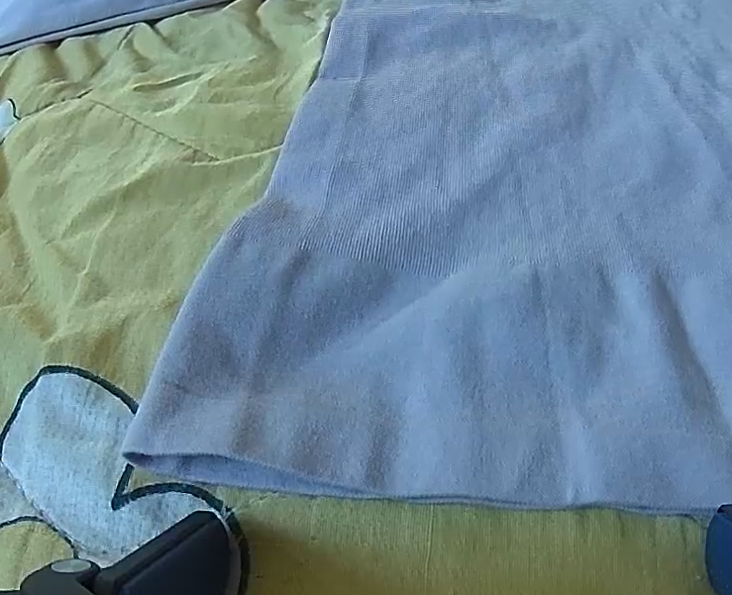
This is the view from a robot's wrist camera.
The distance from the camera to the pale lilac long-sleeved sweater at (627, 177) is 22.1 cm.
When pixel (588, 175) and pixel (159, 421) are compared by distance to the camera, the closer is pixel (159, 421).
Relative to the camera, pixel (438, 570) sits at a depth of 14.1 cm.
